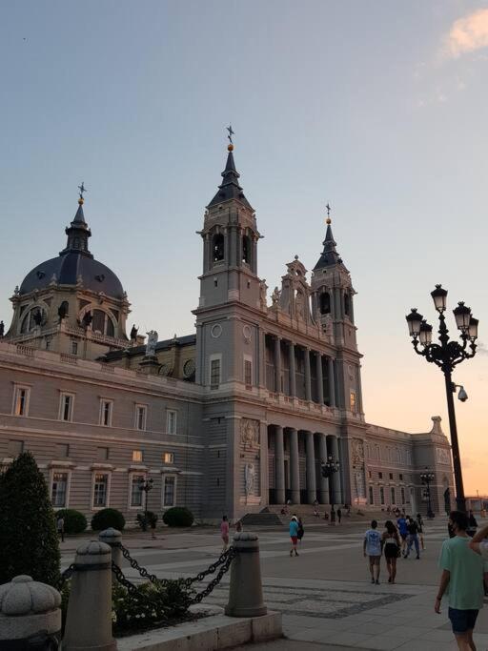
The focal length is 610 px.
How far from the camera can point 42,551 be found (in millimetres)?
9023

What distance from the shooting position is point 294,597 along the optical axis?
14.2 meters

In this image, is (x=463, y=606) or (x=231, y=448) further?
(x=231, y=448)

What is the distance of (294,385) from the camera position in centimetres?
6619

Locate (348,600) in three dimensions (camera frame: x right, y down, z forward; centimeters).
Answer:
(235, 618, 1366)

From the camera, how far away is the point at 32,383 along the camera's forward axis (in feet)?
134

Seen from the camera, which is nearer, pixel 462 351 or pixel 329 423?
pixel 462 351

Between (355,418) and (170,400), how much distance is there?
2982 cm

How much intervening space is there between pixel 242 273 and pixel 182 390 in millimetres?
12870

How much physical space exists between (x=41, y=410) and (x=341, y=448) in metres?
40.4

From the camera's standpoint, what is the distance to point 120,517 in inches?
1649

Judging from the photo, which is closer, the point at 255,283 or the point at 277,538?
the point at 277,538

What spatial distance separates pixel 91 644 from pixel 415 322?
570 inches

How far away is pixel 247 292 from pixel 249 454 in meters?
15.4

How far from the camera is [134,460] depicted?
4759 cm

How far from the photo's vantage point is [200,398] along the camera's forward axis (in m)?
55.3

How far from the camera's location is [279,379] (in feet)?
207

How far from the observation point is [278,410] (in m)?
61.2

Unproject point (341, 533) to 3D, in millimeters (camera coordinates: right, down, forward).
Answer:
(6877, 14627, 42719)

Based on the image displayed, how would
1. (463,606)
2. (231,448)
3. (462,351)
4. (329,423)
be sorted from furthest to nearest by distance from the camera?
(329,423)
(231,448)
(462,351)
(463,606)

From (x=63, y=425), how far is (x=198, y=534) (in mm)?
12078

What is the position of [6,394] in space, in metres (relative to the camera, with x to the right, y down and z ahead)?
(-15.37, 4.44, 39.22)

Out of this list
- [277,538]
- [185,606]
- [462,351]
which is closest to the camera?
[185,606]
